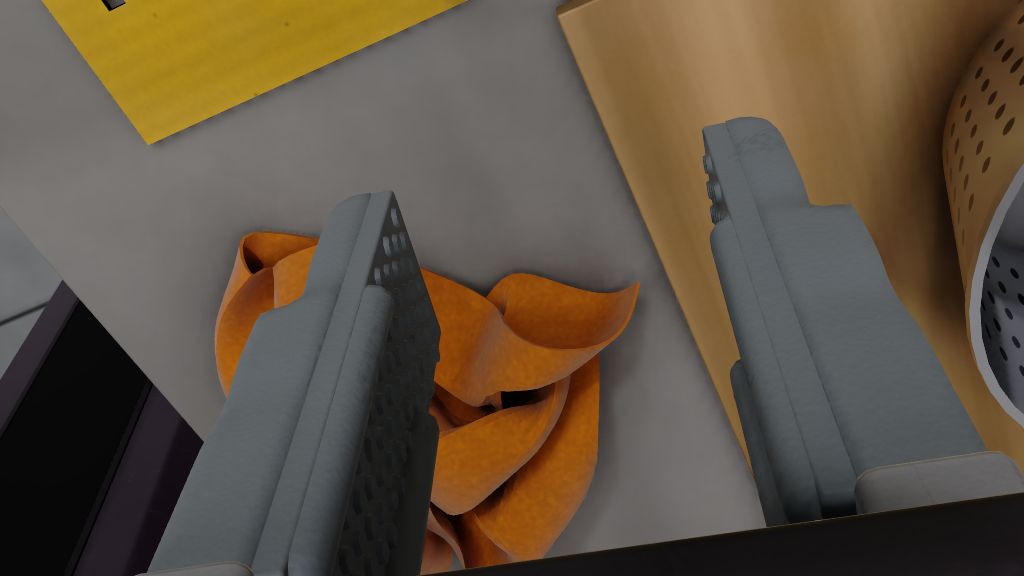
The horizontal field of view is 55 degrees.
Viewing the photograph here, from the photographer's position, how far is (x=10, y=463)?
0.68 metres

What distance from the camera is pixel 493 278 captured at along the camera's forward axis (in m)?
0.38

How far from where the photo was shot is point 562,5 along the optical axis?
31.4 centimetres

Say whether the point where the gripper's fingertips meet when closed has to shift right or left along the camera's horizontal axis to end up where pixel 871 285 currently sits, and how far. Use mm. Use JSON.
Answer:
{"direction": "right", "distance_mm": 29}

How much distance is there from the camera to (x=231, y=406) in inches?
4.34

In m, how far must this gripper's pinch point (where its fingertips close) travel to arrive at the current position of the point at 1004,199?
0.16

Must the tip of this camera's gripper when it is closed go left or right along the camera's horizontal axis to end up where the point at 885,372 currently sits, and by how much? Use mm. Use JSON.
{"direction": "right", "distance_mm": 26}

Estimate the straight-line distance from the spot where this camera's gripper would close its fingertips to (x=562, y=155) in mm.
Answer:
199

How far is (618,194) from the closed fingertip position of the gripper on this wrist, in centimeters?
20.8

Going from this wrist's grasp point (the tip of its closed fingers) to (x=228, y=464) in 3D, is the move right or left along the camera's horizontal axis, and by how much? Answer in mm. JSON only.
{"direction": "left", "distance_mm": 37}

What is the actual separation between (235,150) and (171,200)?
0.03 metres

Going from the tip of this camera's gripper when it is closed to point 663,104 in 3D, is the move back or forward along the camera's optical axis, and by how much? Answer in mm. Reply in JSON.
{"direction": "forward", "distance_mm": 175}

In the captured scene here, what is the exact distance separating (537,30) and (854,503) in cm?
26.3

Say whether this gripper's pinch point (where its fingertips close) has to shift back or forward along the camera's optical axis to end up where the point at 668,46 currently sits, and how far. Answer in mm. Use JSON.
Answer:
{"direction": "forward", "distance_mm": 163}

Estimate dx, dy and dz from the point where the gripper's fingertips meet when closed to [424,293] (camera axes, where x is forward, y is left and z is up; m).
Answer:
(0.004, 0.022, -0.009)

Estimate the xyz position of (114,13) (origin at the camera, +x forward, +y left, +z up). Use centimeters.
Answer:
(31.1, 12.7, 8.8)

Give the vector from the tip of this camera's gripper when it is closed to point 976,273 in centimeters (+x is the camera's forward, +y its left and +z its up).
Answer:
(11.4, -11.9, -0.4)

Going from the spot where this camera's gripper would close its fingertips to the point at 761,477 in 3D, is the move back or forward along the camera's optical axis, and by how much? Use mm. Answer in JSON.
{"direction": "back", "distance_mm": 39}

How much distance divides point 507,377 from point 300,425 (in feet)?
0.82

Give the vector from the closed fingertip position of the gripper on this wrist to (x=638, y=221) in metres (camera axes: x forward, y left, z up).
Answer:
(0.211, -0.039, 0.017)
